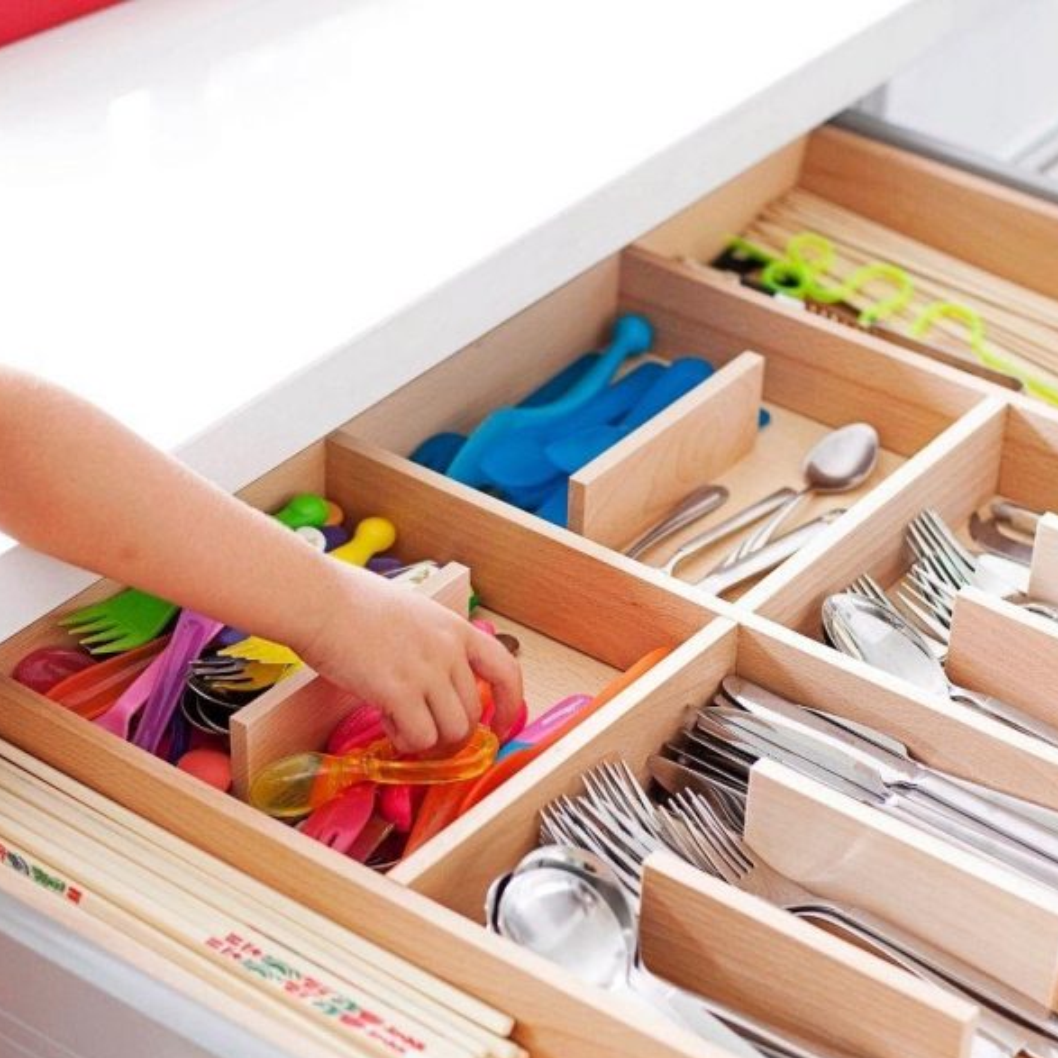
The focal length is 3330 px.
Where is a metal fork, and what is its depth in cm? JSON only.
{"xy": [736, 864], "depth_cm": 102.6}
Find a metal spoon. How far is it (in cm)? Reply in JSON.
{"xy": [620, 968], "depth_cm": 96.5}
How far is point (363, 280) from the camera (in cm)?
104.2
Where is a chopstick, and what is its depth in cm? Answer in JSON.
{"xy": [240, 938], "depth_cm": 93.2}
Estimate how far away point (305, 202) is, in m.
1.075
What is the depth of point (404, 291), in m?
1.038
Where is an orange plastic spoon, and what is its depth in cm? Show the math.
Position in the image: (507, 768)
Edge pixels: (404, 840), (673, 646)
Apparent span = √((673 - 404)² + (840 - 646)²) = 332 px
True span ≈ 10.2 cm
Depth = focal length × true span / apparent span = 3330 × 10.2 / 332 = 102.3 cm
